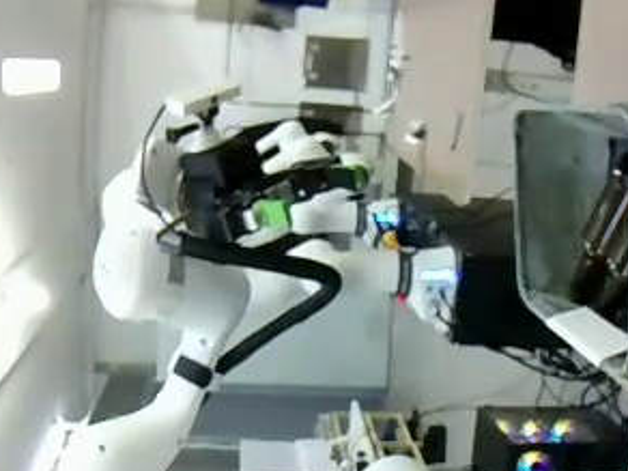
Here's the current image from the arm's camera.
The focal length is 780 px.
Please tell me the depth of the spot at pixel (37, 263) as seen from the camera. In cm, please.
approx. 441.6 centimetres
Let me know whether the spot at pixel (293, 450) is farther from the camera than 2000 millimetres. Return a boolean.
true
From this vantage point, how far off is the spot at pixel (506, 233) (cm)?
approx. 197.7 centimetres
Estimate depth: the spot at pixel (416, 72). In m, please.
approx. 2.234 metres
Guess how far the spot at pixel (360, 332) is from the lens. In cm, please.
approx. 573.7 centimetres
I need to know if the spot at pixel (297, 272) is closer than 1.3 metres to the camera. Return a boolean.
true
